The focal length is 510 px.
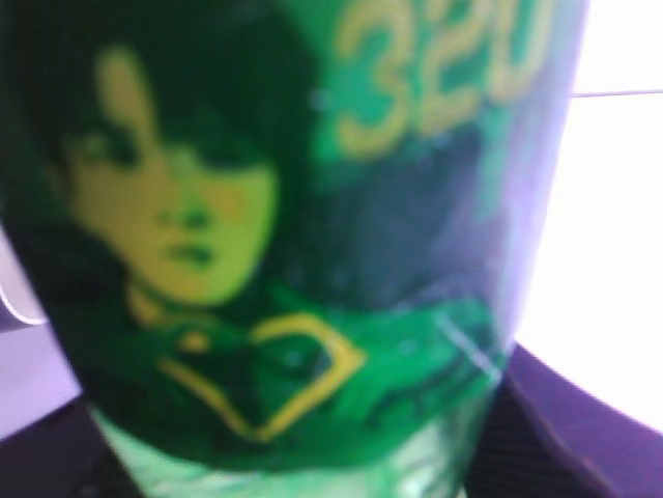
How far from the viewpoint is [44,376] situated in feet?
1.188

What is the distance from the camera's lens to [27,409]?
0.339m

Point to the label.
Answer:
[291,260]

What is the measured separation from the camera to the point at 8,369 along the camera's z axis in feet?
1.064

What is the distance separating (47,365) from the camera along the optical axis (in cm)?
36.8

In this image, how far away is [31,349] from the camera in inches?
13.85
